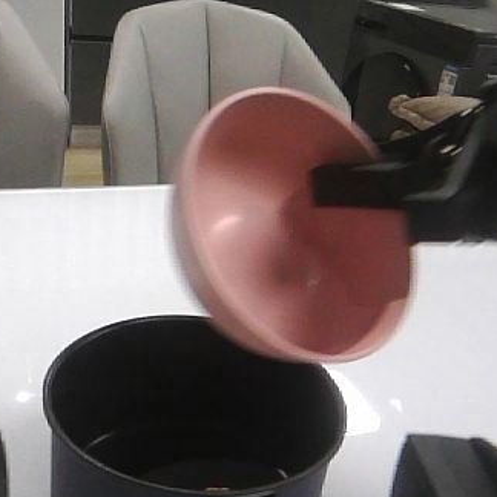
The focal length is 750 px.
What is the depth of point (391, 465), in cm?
51.4
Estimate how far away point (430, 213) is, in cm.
32.8
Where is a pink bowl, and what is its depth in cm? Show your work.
Location: (301, 279)
Edges: (292, 91), (292, 359)
Apparent size = 359 - 91 = 268 px
True size ≈ 13.0 cm
Distance from the camera = focal length * true size / apparent size = 750 * 13.0 / 268 = 36.4 cm
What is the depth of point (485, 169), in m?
0.324
